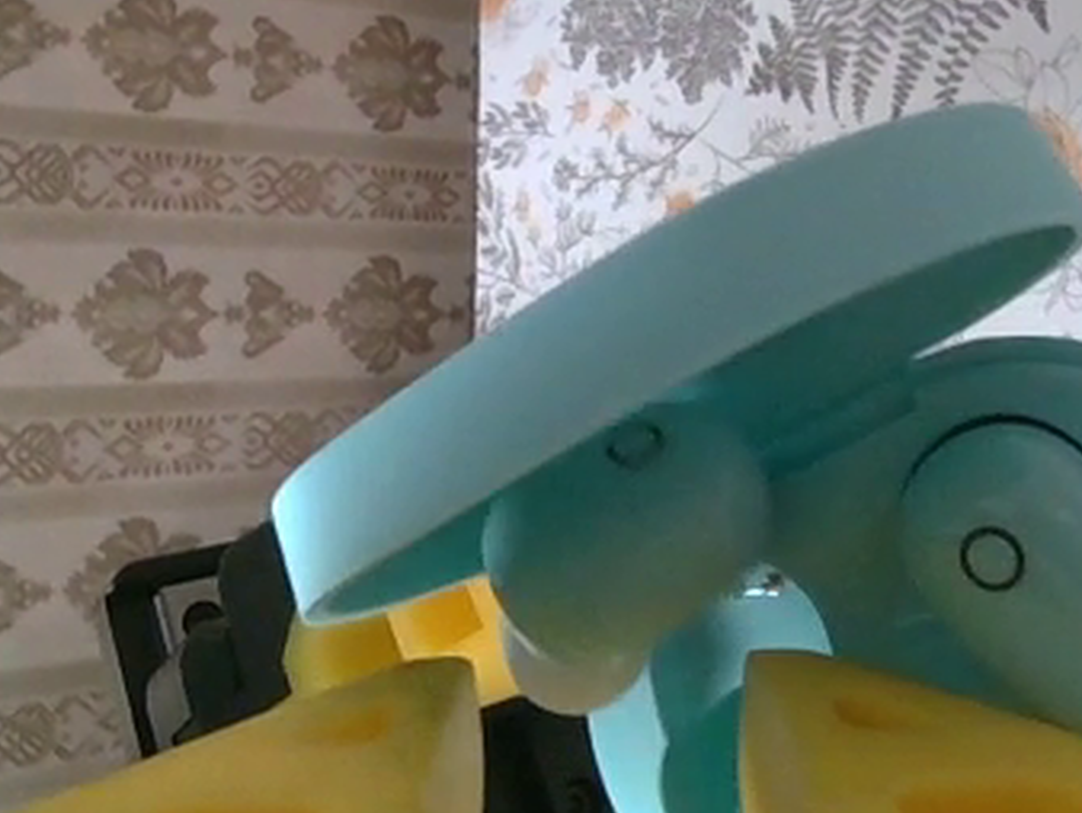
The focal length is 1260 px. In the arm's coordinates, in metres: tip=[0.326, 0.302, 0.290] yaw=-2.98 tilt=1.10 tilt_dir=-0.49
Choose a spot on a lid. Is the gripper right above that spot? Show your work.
Lid: at (689, 312)
Spot straight below the gripper: (628, 707)
Offset right in the picture ≈ 0.029 m
Offset up in the picture ≈ 0.028 m
Picture right, in the arm's axes = (cos(yaw), sin(yaw)) = (cos(-2.98), sin(-2.98)) = (-0.987, -0.161)
Picture up, in the arm's axes = (-sin(yaw), cos(yaw)) = (0.161, -0.987)
Move = offset right × picture right + offset up × picture up = 0.029 × (-0.987, -0.161) + 0.028 × (0.161, -0.987) = (-0.024, -0.032) m
New position = tip + move = (0.326, 0.302) + (-0.024, -0.032) = (0.302, 0.270) m
Distance to move = √((-0.024)² + (-0.032)²) = 0.040 m
Lined up (within 0.02 m)? 0.040 ≥ 0.02, so no
